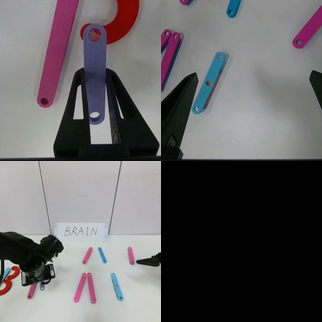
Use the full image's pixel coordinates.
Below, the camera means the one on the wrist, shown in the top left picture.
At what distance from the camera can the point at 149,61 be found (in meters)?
0.15

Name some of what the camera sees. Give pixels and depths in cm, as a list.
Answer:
- red curve [124,24]: 13.3 cm
- pink strip [58,51]: 14.7 cm
- short purple strip [94,56]: 11.2 cm

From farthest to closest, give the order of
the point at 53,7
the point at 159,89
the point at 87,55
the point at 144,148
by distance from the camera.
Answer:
1. the point at 159,89
2. the point at 53,7
3. the point at 87,55
4. the point at 144,148

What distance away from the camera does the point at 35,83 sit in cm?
16.4

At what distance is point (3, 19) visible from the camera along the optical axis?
0.14 m

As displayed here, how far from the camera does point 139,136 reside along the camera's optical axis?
0.221ft

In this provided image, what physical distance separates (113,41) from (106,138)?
120mm

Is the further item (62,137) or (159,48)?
(159,48)

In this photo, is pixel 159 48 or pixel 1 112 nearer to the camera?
pixel 159 48

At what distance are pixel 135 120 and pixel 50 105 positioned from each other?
11.2cm

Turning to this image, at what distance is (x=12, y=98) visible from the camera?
0.562 ft

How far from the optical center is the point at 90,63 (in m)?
0.11

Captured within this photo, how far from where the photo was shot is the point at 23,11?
0.461 ft

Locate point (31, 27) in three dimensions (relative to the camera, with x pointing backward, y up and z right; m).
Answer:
(-0.145, 0.053, -0.049)

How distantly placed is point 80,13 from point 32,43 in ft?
0.19

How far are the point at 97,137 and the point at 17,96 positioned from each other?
109 millimetres

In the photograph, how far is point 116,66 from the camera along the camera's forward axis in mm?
153

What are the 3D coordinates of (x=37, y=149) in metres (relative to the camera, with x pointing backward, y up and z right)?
(-0.193, -0.091, -0.057)
